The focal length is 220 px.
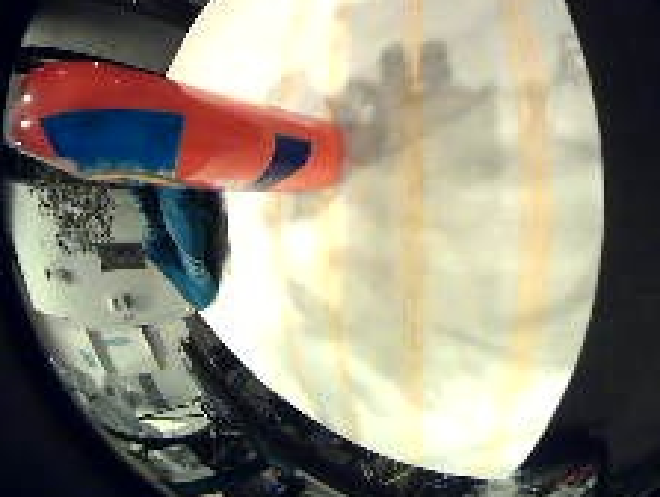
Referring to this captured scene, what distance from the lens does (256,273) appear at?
259mm

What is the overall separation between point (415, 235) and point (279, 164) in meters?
0.084

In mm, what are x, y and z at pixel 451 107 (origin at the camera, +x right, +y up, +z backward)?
(63, 74, -92)

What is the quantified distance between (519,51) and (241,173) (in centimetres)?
15.6

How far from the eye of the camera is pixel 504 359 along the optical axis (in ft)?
0.353

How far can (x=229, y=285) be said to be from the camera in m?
0.320

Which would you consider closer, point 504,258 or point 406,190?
point 504,258

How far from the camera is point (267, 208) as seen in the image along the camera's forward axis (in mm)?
220

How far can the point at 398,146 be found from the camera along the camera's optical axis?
4.70 inches

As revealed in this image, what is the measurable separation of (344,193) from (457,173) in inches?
3.06

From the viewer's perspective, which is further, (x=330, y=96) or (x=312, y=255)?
(x=312, y=255)

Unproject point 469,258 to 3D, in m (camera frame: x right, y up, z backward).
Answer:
(0.072, -0.010, -0.108)

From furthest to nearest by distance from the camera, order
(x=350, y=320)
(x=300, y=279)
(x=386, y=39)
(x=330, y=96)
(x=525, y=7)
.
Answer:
1. (x=300, y=279)
2. (x=350, y=320)
3. (x=330, y=96)
4. (x=386, y=39)
5. (x=525, y=7)

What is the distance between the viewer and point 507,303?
9.9 centimetres

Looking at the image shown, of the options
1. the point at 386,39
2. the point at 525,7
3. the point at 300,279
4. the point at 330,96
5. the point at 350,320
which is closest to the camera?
the point at 525,7

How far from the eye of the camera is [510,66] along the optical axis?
2.47 inches

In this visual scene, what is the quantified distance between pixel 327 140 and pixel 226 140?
0.231 ft

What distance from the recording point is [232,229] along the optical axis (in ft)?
0.929

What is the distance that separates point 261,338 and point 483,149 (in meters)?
0.304

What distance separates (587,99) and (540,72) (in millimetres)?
30

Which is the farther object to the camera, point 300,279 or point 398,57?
point 300,279

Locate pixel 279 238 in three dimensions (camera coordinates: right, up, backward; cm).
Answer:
(-4.6, 0.8, -21.5)

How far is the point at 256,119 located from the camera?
8.9 centimetres
